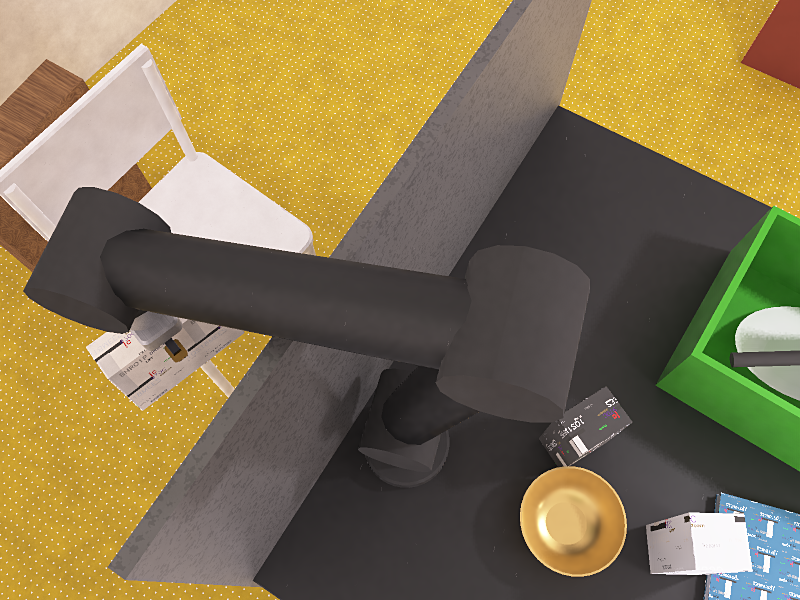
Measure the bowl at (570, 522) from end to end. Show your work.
Physical size ~ 15.7 cm
Opposite edges: (536, 557), (609, 484)
Size in the image = sqrt((609 - 536)**2 + (557 - 484)**2) = 103 px
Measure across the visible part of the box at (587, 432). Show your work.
Physical size ~ 6.5 cm
Opposite edges: (571, 408), (597, 447)
Size in the image = sqrt((597 - 571)**2 + (447 - 408)**2) = 47 px
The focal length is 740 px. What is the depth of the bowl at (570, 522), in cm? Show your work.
Distance = focal length * physical size / size in the image = 740 * 15.7 / 103 = 112.8 cm
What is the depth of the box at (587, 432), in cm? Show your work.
Distance = focal length * physical size / size in the image = 740 * 6.5 / 47 = 102.3 cm
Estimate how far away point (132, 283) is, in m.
0.701
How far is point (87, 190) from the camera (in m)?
0.738
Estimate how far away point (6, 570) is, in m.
1.954
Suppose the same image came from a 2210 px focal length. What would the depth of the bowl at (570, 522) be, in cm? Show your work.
Distance = focal length * physical size / size in the image = 2210 * 15.7 / 103 = 336.9 cm
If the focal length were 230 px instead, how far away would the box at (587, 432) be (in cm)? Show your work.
Distance = focal length * physical size / size in the image = 230 * 6.5 / 47 = 31.8 cm
